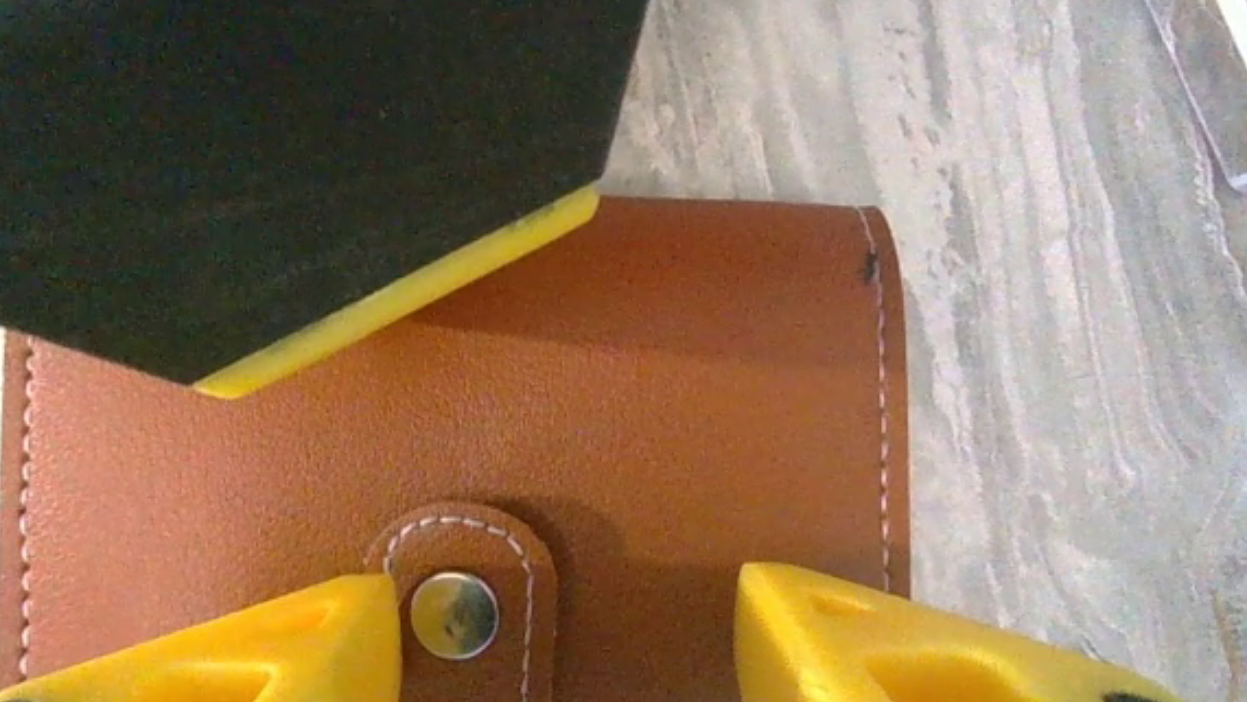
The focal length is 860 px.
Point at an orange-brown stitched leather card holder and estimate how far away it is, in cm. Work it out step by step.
Pixel: (657, 407)
Opposite edges: (0, 509), (906, 495)
Size in pixels = sqrt((906 - 0)^2 + (509 - 495)^2) = 906 px
Physical size: about 10.4 cm
Distance from the camera = focal length * physical size / size in pixels = 860 * 10.4 / 906 = 9.9 cm
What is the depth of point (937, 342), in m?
0.120
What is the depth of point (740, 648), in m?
0.090
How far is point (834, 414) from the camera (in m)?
0.098
